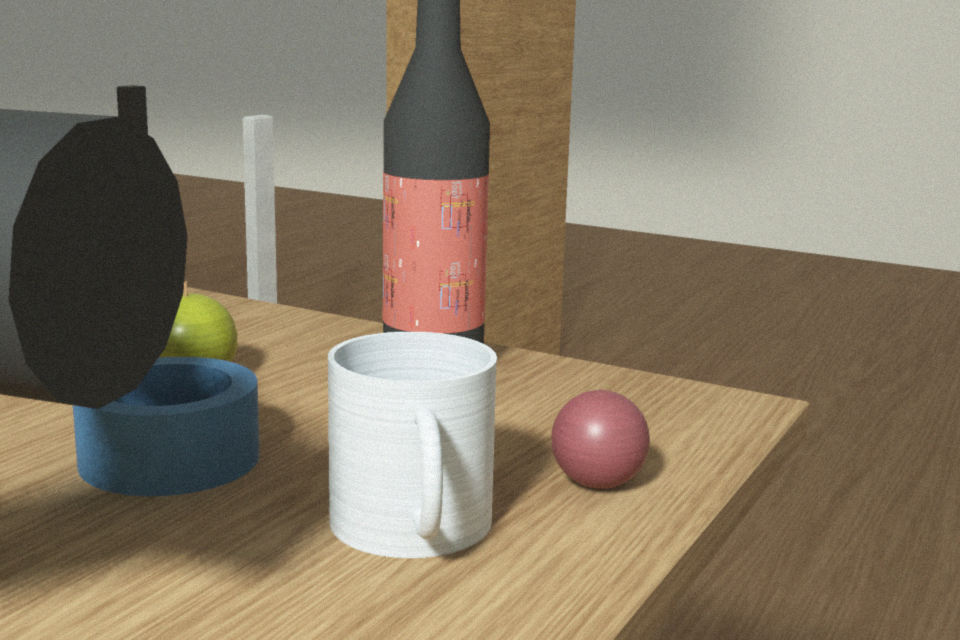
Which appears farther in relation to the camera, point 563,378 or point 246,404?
point 563,378

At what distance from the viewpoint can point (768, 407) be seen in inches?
31.69

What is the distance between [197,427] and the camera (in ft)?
2.085

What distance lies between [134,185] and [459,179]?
39.6 cm

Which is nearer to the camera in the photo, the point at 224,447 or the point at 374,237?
the point at 224,447

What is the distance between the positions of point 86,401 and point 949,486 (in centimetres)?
247.3

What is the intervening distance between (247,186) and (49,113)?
211.3 cm

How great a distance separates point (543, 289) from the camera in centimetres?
319.4

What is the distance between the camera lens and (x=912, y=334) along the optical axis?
12.237 ft

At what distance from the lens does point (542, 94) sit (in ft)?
9.843

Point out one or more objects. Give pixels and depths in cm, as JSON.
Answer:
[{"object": "ball", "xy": [600, 439], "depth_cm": 63.3}]

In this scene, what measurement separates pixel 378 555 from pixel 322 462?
0.125m

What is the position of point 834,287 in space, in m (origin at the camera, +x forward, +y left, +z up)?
(4.327, -1.339, 0.123)

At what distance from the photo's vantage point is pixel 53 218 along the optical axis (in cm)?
37.5

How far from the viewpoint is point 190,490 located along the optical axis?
0.643 meters

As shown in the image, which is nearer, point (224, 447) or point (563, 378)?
point (224, 447)

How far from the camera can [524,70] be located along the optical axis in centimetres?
288.9

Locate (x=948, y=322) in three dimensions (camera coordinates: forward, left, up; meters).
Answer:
(3.885, -1.589, -0.008)
